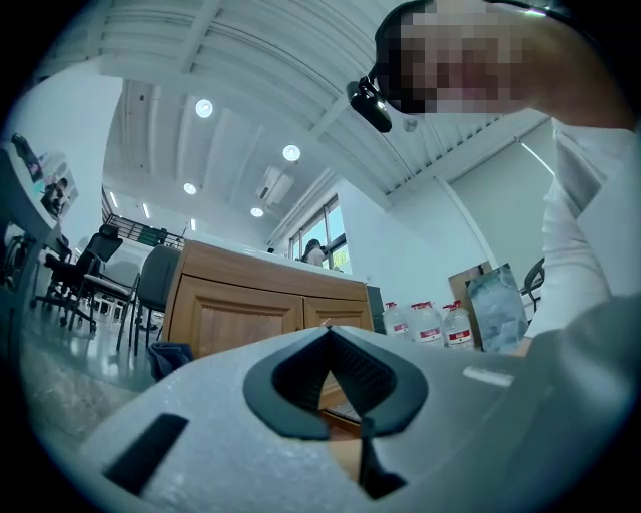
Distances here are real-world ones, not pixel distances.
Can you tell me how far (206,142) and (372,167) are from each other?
6056 mm

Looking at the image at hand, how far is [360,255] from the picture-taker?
3.316 metres

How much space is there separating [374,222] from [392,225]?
18.85 inches

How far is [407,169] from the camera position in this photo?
2359 millimetres

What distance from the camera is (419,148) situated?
1.992 m

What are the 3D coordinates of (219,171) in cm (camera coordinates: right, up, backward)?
(-436.8, 346.9, -513.4)

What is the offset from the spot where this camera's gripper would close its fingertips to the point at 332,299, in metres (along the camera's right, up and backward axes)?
(0.016, -0.081, -0.333)

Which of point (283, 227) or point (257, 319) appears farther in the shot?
point (283, 227)

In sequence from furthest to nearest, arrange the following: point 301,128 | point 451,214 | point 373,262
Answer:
point 373,262 > point 451,214 > point 301,128

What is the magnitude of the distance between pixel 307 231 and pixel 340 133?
4533mm

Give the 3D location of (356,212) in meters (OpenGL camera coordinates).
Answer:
(0.817, 1.064, -3.743)

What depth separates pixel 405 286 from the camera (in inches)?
92.63

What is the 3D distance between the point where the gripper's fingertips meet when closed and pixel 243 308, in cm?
25.0

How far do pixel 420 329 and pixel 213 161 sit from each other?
305.57 inches

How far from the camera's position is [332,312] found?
42.0cm

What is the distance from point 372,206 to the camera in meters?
3.352

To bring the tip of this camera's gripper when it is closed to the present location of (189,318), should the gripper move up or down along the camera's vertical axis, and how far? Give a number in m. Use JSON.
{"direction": "down", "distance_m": 0.060}

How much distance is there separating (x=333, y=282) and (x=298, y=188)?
6204 mm

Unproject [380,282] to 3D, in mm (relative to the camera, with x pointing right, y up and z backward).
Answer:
(1069, -529, -2763)

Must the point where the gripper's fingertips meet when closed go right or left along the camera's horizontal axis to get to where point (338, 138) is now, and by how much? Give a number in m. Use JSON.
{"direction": "right", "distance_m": 0.194}

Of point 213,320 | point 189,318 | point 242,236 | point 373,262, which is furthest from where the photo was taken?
point 242,236

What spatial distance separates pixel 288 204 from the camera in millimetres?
6576

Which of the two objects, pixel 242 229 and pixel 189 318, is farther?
pixel 242 229

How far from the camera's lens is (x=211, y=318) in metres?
0.235

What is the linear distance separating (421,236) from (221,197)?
26.169 ft

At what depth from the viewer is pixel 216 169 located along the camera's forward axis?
5024 mm

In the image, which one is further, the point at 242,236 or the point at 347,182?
the point at 242,236
